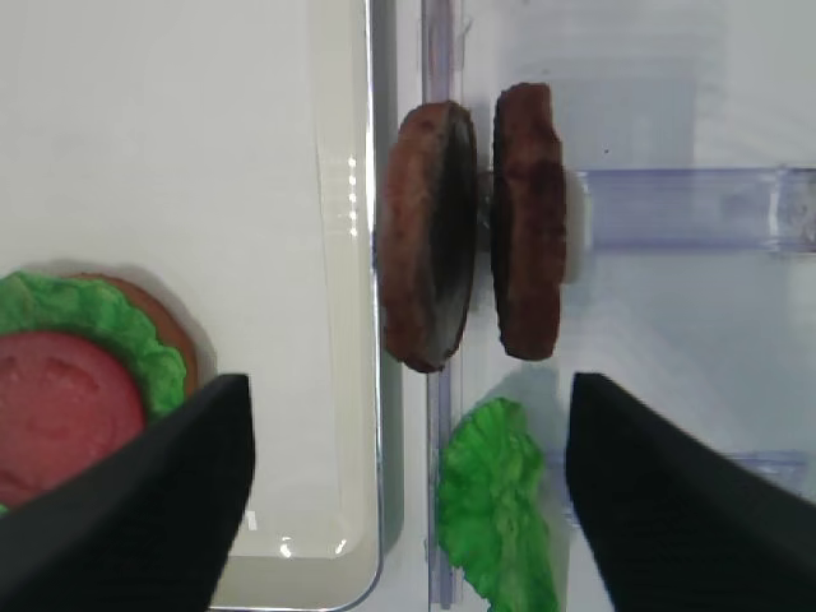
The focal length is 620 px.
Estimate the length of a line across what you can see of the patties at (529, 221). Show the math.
Real size ≈ 8.6 cm
Edge pixels: (529, 83), (529, 360)
Size in the image = 360 − 83 = 277 px
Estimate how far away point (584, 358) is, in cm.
27.3
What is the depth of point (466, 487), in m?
0.270
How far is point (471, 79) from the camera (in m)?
0.253
